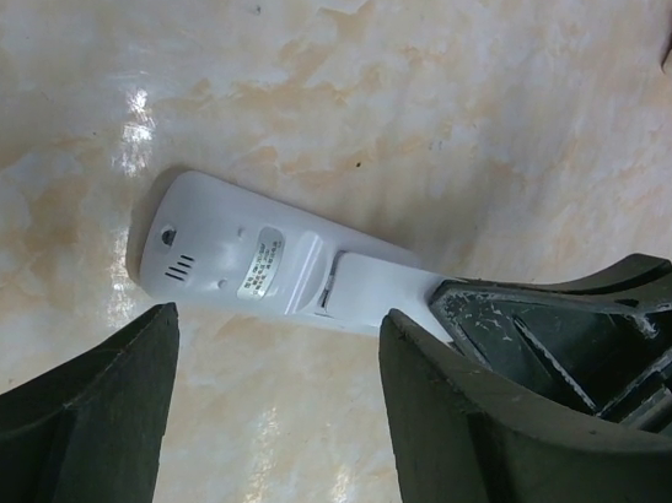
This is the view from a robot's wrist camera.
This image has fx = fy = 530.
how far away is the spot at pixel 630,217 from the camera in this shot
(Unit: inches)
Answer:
It's 18.9 in away.
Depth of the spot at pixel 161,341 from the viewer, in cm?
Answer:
12.6 cm or so.
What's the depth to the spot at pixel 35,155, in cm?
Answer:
About 14.3 cm.
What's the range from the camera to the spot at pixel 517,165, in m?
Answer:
Depth: 0.327 m.
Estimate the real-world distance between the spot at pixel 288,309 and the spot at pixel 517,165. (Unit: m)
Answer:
Looks like 0.190 m.
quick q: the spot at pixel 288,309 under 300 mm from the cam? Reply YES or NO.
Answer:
YES.
